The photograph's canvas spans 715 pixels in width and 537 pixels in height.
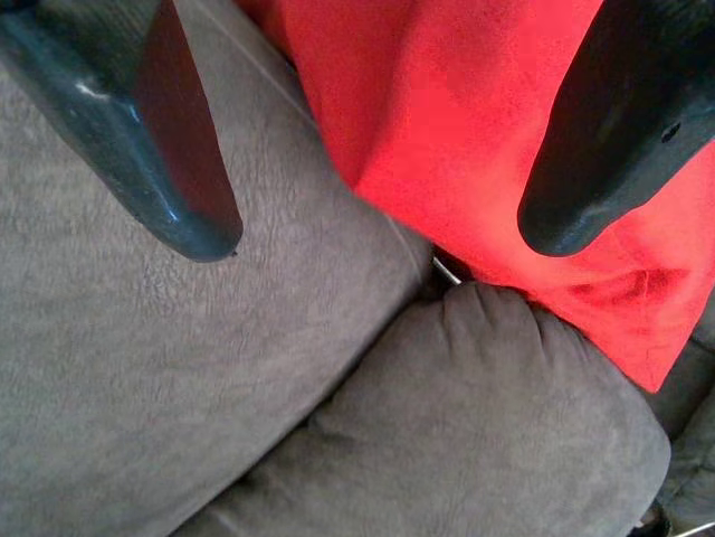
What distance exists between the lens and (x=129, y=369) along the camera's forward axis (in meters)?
0.207

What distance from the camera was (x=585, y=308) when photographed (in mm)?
250

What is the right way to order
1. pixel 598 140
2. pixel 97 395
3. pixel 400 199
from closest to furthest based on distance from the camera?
1. pixel 598 140
2. pixel 400 199
3. pixel 97 395

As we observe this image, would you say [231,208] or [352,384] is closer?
[231,208]

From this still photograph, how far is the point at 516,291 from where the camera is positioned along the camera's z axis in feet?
0.940

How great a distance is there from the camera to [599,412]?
0.946ft

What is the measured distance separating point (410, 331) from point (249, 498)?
0.154 meters

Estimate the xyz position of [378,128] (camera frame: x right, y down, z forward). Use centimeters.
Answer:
(0.6, -4.7, 14.8)

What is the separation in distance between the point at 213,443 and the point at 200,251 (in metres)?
0.224

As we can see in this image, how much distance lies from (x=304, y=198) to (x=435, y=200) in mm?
84

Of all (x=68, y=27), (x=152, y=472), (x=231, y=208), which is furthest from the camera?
(x=152, y=472)

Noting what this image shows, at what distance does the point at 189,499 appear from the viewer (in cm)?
29.8

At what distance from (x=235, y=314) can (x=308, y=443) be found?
4.37 inches

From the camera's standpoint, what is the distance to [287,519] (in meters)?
0.280

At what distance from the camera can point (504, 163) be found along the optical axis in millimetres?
152

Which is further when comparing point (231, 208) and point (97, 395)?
point (97, 395)

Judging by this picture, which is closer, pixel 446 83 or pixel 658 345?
pixel 446 83

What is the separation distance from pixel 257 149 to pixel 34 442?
0.170m

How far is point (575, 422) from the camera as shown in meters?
0.275

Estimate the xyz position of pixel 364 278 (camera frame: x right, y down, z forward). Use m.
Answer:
(0.003, 0.006, 0.280)

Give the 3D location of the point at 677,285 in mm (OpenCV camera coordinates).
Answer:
(165, 9, 227)

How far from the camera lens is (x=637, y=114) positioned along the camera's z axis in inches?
2.45

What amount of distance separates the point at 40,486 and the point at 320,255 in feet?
0.598
